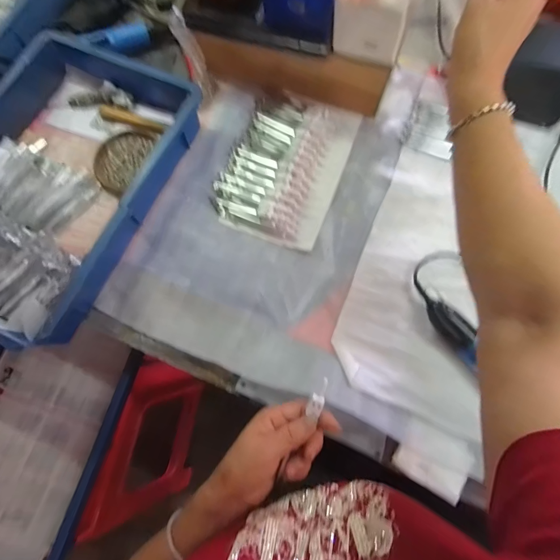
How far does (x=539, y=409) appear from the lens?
246 millimetres

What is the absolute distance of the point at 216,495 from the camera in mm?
329

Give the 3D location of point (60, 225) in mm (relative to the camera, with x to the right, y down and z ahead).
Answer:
(-334, -82, 520)

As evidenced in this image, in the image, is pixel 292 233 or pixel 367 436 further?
pixel 292 233

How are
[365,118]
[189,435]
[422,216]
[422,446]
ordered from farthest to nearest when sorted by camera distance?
[189,435]
[365,118]
[422,216]
[422,446]

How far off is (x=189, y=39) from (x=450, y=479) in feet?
2.332

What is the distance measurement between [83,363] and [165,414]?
53.4 centimetres

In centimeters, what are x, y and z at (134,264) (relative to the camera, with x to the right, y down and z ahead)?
(-21.6, -2.2, 50.8)

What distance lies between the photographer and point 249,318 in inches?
18.65

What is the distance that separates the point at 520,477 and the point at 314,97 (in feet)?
1.876

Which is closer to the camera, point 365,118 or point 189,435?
point 365,118

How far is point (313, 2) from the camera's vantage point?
42.3 centimetres

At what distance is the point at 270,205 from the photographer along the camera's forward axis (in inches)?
19.47

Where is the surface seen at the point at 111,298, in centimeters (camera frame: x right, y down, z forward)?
(-24.5, 2.8, 49.6)

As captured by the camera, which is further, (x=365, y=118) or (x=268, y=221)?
(x=365, y=118)

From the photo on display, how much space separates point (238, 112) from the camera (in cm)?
56.8

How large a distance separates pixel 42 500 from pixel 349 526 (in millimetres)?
571

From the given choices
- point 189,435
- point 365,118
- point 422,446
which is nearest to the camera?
point 422,446

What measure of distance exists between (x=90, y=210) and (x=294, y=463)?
1.536 feet

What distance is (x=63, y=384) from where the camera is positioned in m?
0.627

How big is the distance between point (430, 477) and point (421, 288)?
24.1 centimetres

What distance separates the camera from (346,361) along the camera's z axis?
451 mm

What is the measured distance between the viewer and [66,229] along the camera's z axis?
1.715 ft
